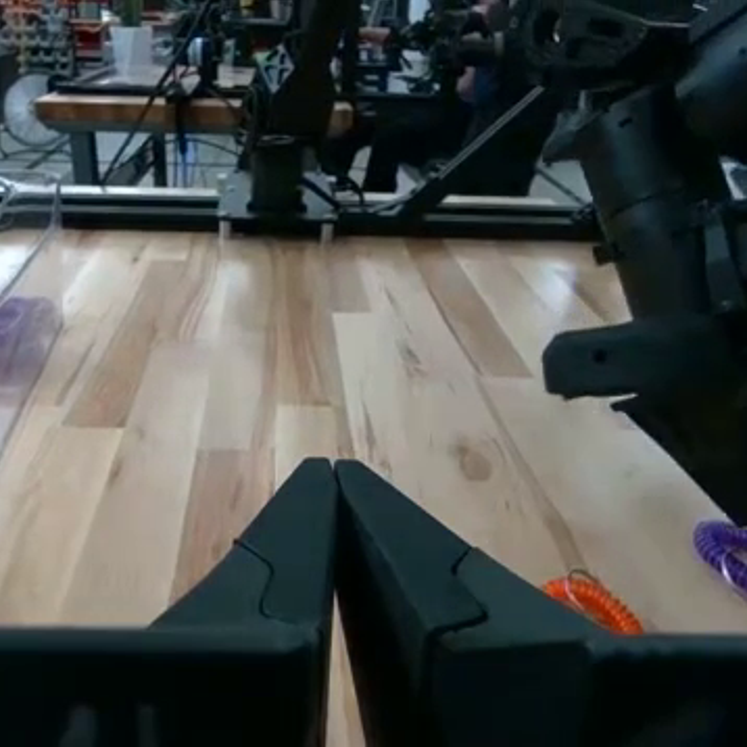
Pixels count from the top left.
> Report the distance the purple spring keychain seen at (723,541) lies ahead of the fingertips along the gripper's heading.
For the fingertips to be even with the purple spring keychain seen at (723,541), the arm must advance 168 millimetres.
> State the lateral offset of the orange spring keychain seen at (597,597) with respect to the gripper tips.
In the left-right direction, the orange spring keychain seen at (597,597) is displaced from the claw by 111 millimetres to the right.
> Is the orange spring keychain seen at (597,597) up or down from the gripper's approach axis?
In gripper coordinates, the vertical direction toward the orange spring keychain seen at (597,597) is down.
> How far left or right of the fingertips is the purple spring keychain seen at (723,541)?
To be in line with the purple spring keychain seen at (723,541), the fingertips should slide 192 millimetres to the right.
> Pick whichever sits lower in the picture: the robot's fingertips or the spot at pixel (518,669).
The spot at pixel (518,669) is lower in the picture.
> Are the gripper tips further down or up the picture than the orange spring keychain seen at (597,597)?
The gripper tips are further up in the picture.
